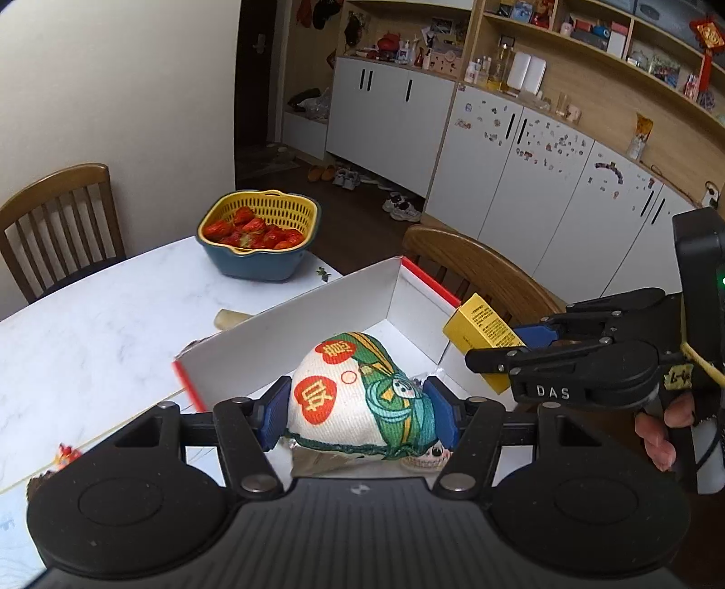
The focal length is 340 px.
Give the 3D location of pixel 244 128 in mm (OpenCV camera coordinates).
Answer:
(-1045, -1572, 2669)

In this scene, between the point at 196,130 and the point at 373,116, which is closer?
the point at 196,130

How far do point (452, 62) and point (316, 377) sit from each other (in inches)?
88.47

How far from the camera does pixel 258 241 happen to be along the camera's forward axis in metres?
0.465

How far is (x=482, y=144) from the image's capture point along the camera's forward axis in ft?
5.485

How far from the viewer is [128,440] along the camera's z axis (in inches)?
2.76

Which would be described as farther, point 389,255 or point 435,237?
point 389,255

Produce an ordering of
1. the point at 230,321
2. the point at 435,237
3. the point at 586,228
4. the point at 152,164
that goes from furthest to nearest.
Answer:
the point at 586,228 > the point at 152,164 > the point at 435,237 > the point at 230,321

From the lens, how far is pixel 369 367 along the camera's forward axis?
0.142 meters

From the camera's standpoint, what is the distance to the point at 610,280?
1.448 meters

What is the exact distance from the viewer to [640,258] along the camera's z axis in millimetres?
1275

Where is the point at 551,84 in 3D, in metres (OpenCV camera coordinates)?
(1.133, -1.288, 1.455)

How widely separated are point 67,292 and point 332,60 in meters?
2.507

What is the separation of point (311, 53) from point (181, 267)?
289.1 cm

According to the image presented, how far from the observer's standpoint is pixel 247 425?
3.36 inches

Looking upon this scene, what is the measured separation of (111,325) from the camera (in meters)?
0.390

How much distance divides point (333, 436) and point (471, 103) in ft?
6.492
